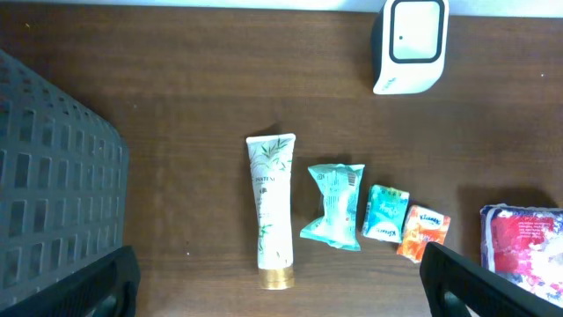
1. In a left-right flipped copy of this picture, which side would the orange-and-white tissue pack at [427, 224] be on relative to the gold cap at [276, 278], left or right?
Left
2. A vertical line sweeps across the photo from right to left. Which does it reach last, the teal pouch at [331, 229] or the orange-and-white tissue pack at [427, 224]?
The teal pouch
